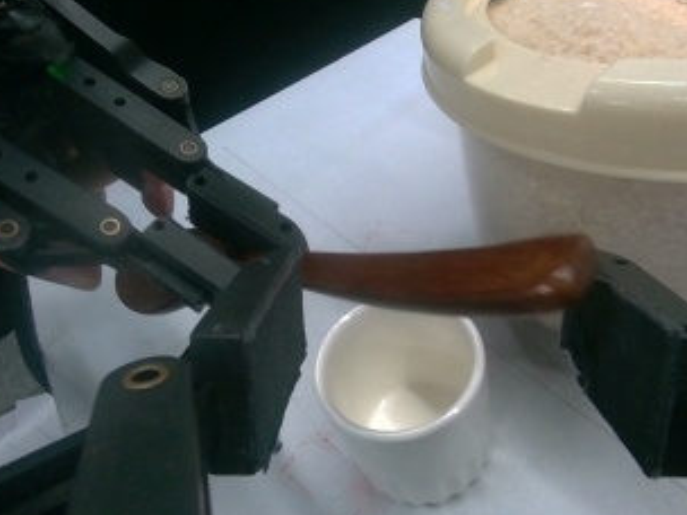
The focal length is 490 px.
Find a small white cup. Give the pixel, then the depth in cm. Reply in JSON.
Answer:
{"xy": [398, 398], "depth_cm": 23.2}

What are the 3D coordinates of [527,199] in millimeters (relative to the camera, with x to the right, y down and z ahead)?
(68, -21, 175)

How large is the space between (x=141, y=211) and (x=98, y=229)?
31.3cm

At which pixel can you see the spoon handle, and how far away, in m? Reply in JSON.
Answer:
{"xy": [455, 276], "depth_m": 0.083}

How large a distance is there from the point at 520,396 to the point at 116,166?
0.638 ft

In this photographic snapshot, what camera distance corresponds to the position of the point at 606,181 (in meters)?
0.143

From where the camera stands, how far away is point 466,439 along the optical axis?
172 mm

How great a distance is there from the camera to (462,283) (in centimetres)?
8.2

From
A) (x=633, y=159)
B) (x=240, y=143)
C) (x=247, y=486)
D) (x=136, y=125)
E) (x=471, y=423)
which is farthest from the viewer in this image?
(x=240, y=143)

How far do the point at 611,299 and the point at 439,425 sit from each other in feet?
0.301

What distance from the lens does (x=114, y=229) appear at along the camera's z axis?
5.14 inches

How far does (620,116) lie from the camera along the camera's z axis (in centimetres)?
12.0

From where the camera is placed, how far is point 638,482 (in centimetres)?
18.6

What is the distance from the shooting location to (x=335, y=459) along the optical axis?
23.2 cm

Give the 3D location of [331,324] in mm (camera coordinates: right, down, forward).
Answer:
(-7, 39, 293)

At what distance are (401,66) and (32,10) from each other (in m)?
0.415

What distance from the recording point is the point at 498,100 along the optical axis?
0.471 ft

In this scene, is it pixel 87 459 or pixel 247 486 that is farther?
pixel 247 486

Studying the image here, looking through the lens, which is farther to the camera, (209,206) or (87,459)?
(209,206)
